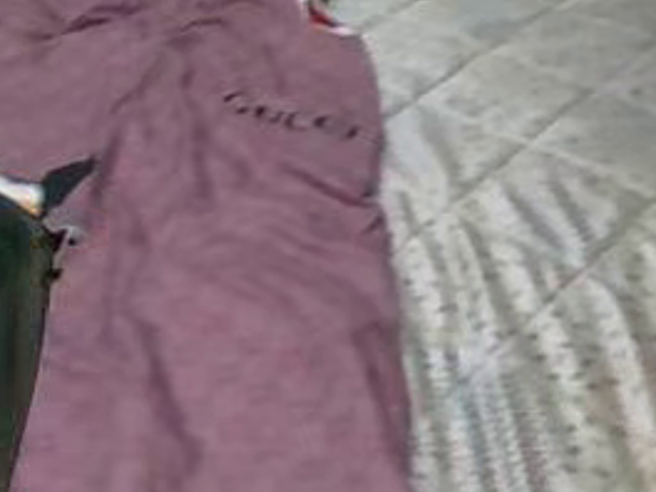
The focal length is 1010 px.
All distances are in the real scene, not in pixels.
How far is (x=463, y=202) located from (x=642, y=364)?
165mm

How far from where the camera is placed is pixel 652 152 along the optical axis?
716 mm

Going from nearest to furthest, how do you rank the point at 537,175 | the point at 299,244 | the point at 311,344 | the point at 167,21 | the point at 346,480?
1. the point at 346,480
2. the point at 311,344
3. the point at 299,244
4. the point at 537,175
5. the point at 167,21

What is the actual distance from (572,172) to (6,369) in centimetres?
64.4

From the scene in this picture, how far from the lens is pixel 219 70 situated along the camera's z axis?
76.3 centimetres

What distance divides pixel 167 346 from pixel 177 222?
109mm

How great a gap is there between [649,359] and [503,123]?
0.24 metres

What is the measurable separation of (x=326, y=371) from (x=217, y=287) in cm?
9.4

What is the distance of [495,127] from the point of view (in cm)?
74.1

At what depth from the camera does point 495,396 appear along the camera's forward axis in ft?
1.82

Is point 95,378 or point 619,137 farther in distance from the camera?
point 619,137

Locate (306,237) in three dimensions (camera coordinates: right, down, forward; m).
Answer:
(-0.013, -0.006, 0.620)

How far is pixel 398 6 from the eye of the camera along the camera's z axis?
88.0 cm

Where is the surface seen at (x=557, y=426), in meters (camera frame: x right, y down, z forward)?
(0.120, 0.093, 0.537)

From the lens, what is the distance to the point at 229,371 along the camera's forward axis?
53.0 cm

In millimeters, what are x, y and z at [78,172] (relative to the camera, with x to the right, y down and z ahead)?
(-167, -50, 678)

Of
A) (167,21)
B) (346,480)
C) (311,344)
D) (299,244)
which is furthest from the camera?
(167,21)

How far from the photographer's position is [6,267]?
8.7 centimetres

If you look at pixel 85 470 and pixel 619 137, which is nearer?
pixel 85 470

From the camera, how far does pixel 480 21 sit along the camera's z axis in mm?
860

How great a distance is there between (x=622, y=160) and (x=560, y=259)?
0.12 m

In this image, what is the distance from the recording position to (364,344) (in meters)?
0.54

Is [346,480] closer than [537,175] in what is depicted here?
Yes
